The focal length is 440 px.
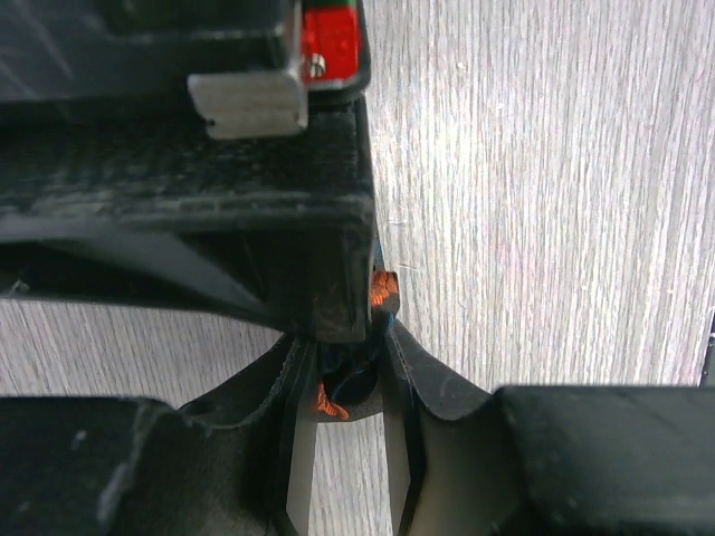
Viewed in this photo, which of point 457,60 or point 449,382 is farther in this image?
point 457,60

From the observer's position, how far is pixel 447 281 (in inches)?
6.26

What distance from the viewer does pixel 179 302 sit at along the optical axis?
0.084 m

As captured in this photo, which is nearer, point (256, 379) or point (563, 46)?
point (256, 379)

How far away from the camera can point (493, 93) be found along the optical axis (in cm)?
14.1

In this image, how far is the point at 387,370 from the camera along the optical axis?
0.346 ft

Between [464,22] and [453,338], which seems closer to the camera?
[464,22]

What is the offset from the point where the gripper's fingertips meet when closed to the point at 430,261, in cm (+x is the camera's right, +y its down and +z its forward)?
(2.9, -2.1, 0.7)

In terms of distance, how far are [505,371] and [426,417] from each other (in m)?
0.120

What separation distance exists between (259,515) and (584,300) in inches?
5.77

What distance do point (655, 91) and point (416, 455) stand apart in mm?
152

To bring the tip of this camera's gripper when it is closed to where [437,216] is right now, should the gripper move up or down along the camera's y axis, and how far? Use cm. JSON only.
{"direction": "up", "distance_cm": 3.7}

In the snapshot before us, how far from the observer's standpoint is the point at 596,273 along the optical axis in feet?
0.540

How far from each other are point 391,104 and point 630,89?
0.267ft

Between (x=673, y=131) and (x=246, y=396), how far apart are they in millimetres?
165

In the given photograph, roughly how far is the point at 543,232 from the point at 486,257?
0.073 ft

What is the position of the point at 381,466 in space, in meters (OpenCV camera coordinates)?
(0.009, 0.081, 0.180)

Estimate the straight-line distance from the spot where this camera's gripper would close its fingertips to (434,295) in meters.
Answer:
0.034

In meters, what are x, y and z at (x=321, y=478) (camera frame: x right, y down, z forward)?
(-0.015, 0.085, 0.178)

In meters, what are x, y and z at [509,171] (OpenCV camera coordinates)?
(0.052, -0.034, 0.149)

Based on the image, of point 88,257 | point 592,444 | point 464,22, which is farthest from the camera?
point 464,22

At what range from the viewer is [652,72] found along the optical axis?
0.474ft

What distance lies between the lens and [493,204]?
15.2cm

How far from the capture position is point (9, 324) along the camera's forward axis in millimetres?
147

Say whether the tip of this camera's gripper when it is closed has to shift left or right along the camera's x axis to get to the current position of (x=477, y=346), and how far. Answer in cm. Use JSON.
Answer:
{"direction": "right", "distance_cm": 4.9}

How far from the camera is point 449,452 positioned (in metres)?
0.048

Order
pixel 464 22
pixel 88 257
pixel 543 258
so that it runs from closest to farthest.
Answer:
1. pixel 88 257
2. pixel 464 22
3. pixel 543 258
